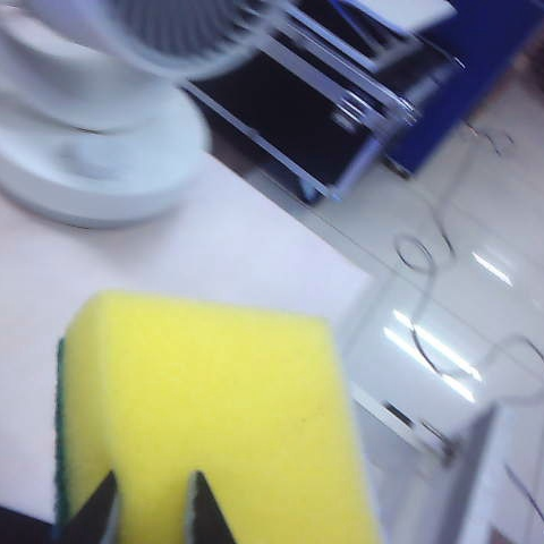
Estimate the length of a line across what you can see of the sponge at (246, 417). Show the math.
True span ≈ 7.1 cm
Edges: (56, 417), (351, 417)
Apparent span = 351 − 56 = 295 px
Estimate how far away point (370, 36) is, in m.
1.46
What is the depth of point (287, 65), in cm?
154.4
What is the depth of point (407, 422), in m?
0.56
